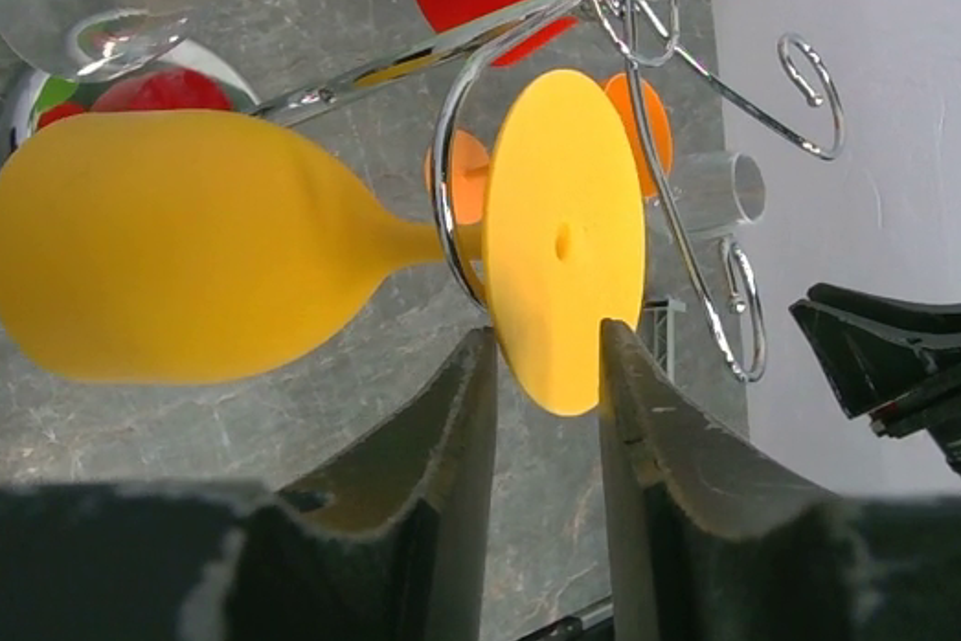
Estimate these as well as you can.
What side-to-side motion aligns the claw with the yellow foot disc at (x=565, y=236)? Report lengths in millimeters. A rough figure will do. Right 3 mm.
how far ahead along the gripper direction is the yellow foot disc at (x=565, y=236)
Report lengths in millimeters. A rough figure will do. 32 mm.
